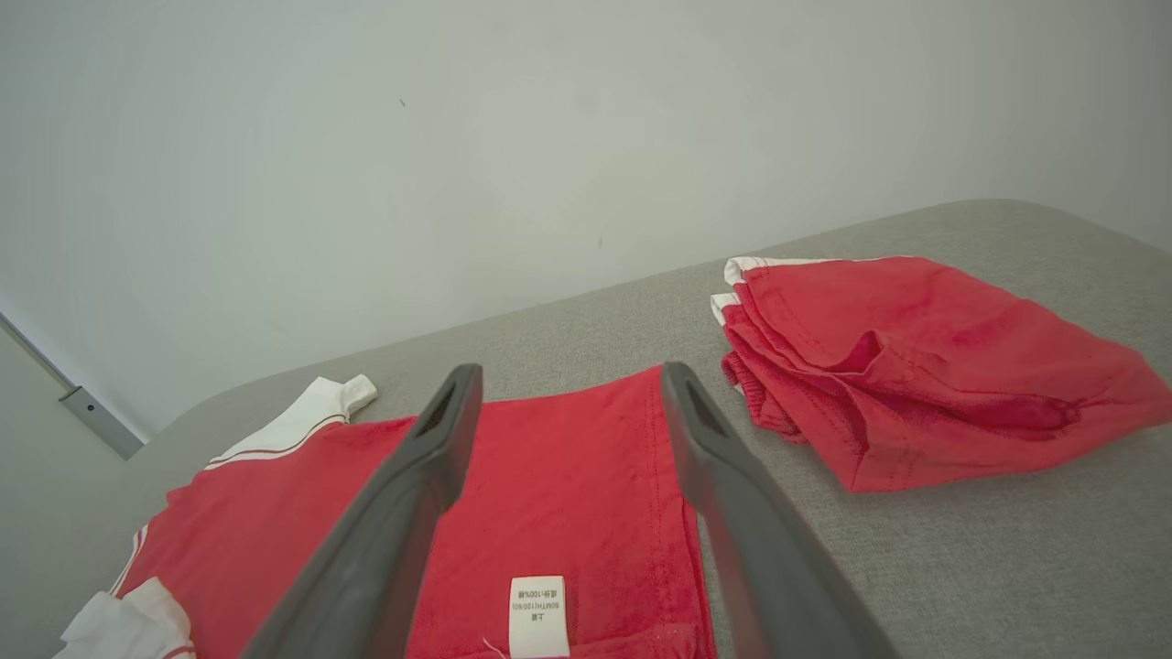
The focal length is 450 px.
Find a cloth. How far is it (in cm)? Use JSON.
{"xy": [909, 369], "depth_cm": 18.5}
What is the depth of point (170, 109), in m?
0.576
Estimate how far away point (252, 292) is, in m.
0.715
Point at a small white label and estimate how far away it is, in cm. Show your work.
Pixel: (535, 593)
Opposite edges: (509, 617), (565, 617)
Apparent size = 565 - 509 = 56 px
Actual size ≈ 2.4 cm
Distance = focal length * actual size / apparent size = 450 * 2.4 / 56 = 19.3 cm
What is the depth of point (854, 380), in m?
0.193
